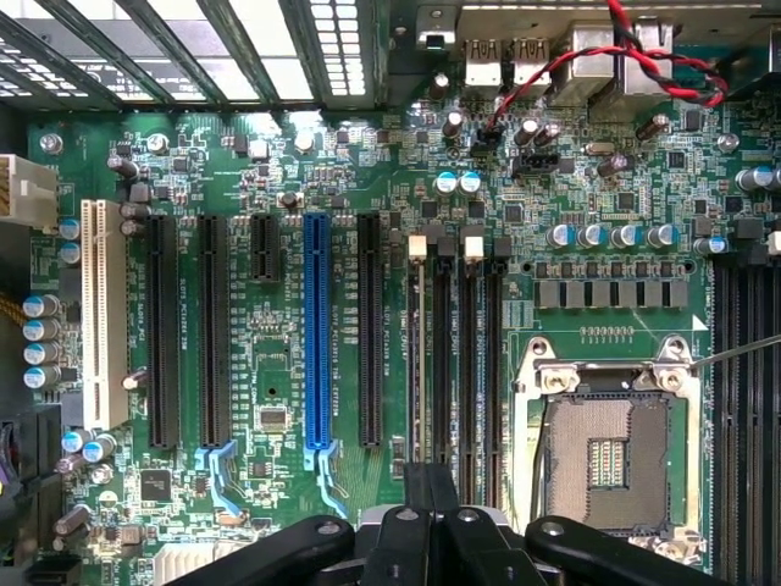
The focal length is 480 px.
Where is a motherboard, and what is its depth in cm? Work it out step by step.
Position in the image: (283, 308)
Opposite edges: (31, 344), (711, 324)
Span in pixels = √((711 − 31)² + (344 − 324)²) = 680 px
Real span ≈ 27.0 cm
Depth = focal length × real span / span in pixels = 480 × 27.0 / 680 = 19.1 cm
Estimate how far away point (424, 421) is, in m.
0.189
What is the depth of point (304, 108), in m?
0.189
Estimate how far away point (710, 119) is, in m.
0.193
